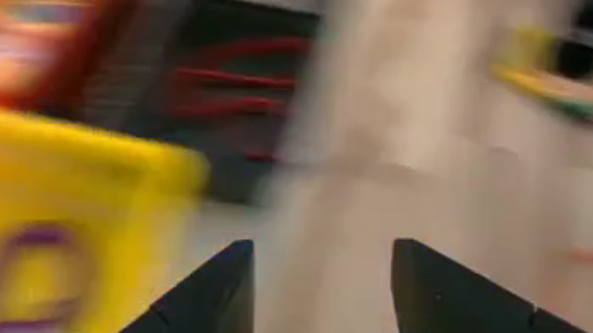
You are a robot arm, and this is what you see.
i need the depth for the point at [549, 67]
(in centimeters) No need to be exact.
~49 cm
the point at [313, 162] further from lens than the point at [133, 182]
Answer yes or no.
Yes
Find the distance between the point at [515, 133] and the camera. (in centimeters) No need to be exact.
~45 cm
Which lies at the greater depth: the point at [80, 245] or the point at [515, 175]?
The point at [515, 175]
